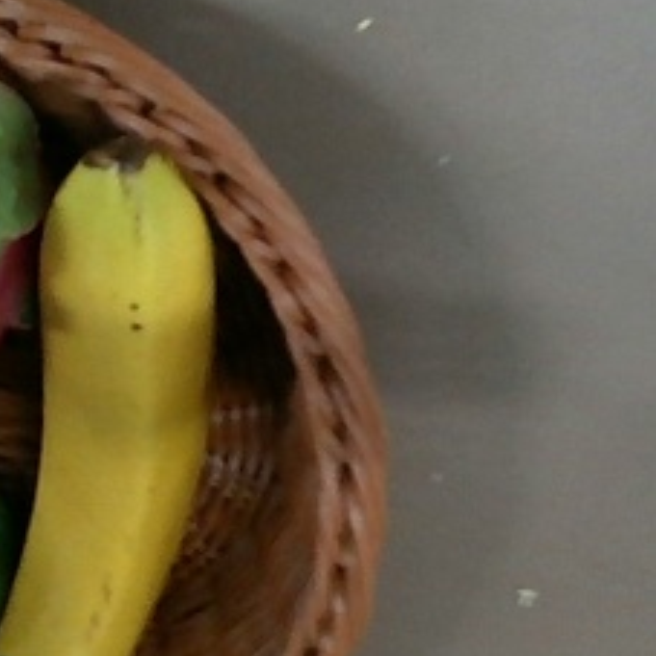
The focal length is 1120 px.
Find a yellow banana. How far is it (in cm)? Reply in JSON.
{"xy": [128, 249], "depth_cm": 22.4}
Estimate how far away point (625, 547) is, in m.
0.325
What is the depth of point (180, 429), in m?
0.258
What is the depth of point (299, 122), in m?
0.300
